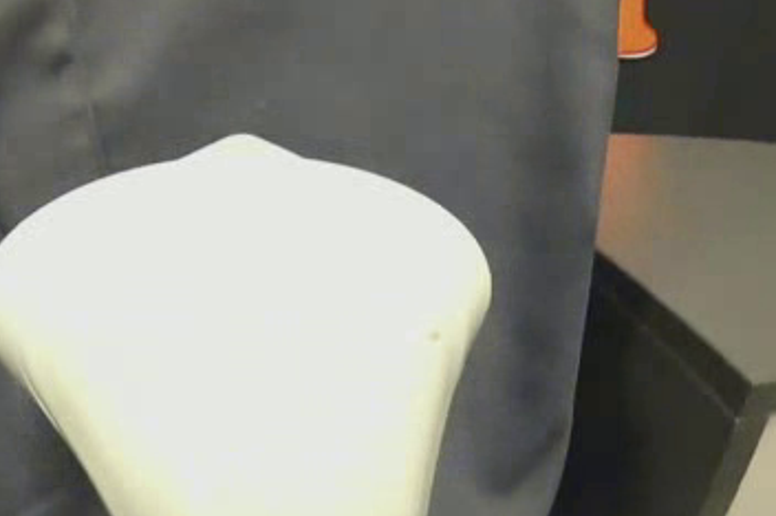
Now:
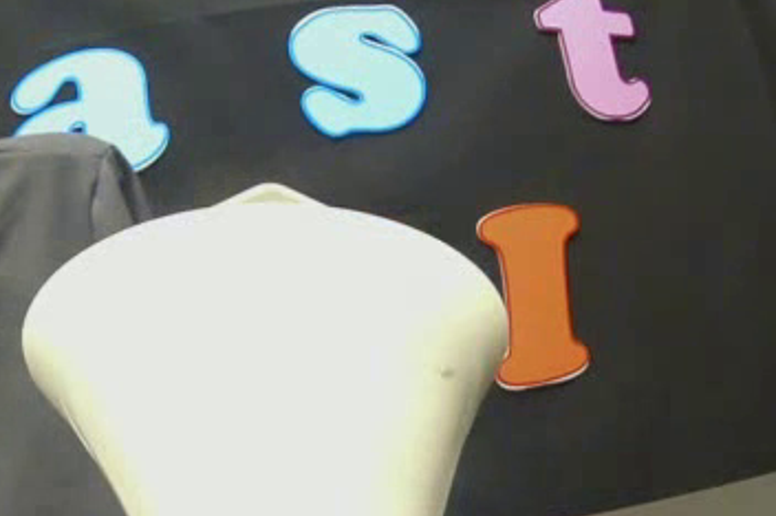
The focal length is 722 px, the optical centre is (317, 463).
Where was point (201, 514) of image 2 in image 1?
moved
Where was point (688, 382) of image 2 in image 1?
[743, 113]
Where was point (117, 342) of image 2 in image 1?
moved
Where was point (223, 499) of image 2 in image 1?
moved
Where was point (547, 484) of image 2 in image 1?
hidden
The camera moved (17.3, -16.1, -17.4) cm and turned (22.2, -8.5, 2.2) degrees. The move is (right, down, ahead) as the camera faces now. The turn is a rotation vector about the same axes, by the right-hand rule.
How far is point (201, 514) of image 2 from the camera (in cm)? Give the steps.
In image 1: it moved, so can't triangulate
Depth: about 11.7 cm
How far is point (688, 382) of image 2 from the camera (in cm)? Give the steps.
In image 1: (743, 113)
Lens distortion: too large to triangulate
Depth: about 118.8 cm
